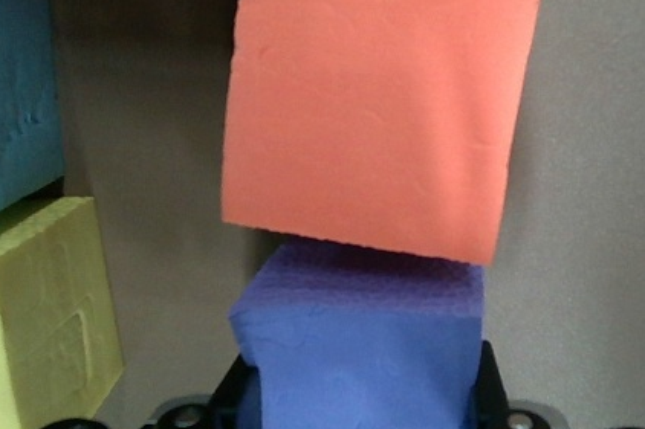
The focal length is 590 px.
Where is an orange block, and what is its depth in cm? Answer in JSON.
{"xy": [382, 48], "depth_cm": 11.3}
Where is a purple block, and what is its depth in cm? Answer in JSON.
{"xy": [359, 338], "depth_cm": 13.2}
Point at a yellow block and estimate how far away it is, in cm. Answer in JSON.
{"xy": [16, 342], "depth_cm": 14.0}
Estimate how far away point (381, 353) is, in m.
0.133
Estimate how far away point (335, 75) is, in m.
0.115
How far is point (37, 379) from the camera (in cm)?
14.9
